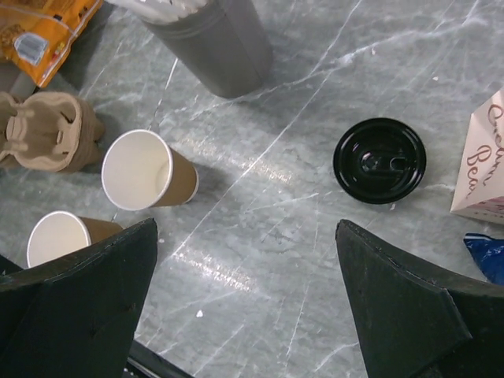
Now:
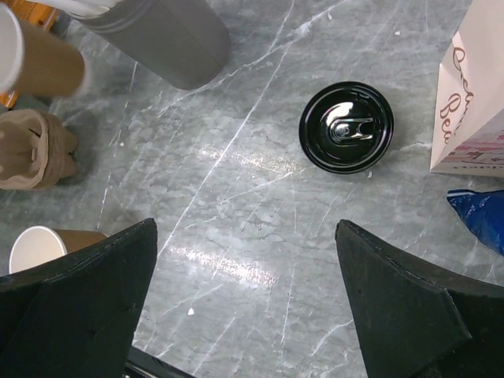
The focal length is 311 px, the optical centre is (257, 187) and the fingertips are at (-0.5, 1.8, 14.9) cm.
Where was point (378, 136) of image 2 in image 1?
[407, 173]
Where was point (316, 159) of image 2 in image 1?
[345, 185]
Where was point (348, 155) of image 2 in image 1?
[376, 186]
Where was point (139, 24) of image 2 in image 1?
[203, 35]
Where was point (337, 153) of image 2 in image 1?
[365, 182]
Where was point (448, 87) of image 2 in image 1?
[478, 137]
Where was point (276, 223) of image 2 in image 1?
[297, 239]
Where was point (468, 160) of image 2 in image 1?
[492, 209]
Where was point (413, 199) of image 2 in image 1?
[430, 236]
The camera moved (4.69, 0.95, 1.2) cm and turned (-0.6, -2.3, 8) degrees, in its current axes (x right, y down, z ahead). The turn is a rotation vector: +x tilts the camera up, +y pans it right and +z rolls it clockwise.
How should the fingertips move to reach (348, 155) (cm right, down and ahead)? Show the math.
In image 1: (376, 186)
Lens distortion: small
Without the rotation = (376, 186) rotated by (0.6, 2.3, -8) degrees = (389, 165)
Shift in x = 389 - 348 = 41 px
Pixels from centre = 389 - 257 = 132 px
Depth = (focal length · move right - pixels from centre · move ahead) / shift = (311 · 4.69 - 132 · 1.2) / 41 = (1458.59 - 158.4) / 41 = 1300.19 / 41 = 31.7 cm
Right of the camera = (x - centre x) · depth / focal length = (348 - 257) · 31.7 / 311 = 9.3 cm
Down from the camera = (y - centre y) · depth / focal length = (155 - 187) · 31.7 / 311 = -3.3 cm
From the fingertips = (right, down, depth) - fingertips = (9.3, -3.3, 31.7) - (-0.5, 1.8, 14.9) = (9.8, -5.1, 16.8) cm
Between the fingers? no
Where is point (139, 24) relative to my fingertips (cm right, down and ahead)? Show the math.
In image 1: (203, 35)
Lens distortion: small
Without the rotation = (203, 35) rotated by (0.6, 2.3, -8) degrees = (195, 40)
Shift in x = 195 - 139 = 56 px
Pixels from centre = 195 - 257 = -62 px
Depth = (focal length · move right - pixels from centre · move ahead) / shift = (311 · 4.69 - (-62) · 1.2) / 56 = (1458.59 - (-74.4)) / 56 = 1532.99 / 56 = 27.4 cm
Right of the camera ≈ -10.5 cm
Down from the camera ≈ -14.6 cm
From the fingertips = (right, down, depth) - fingertips = (-10.5, -14.6, 27.4) - (-0.5, 1.8, 14.9) = (-10.0, -16.4, 12.5) cm
Between the fingers? no
